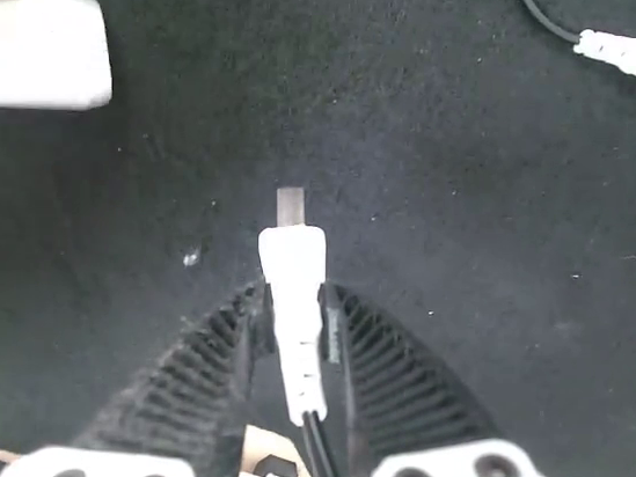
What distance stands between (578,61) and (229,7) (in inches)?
4.70

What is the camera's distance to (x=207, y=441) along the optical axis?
82 millimetres

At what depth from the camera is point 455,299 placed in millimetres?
207

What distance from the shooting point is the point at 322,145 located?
0.188 meters

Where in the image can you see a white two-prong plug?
[292, 269]

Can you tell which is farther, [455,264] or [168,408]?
[455,264]

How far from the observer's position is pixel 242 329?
0.111 metres

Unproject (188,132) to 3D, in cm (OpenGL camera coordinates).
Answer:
(-4.6, 3.8, -18.7)

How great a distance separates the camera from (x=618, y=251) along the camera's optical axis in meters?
0.200

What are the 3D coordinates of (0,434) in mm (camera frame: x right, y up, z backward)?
(-136, -84, -229)

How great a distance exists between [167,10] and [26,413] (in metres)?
0.174

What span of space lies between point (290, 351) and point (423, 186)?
9.3cm

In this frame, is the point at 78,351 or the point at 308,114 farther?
the point at 78,351

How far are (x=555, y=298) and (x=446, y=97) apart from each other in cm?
9.1

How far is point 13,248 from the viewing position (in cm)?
20.2

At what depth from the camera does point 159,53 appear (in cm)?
17.9

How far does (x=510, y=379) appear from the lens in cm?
21.9
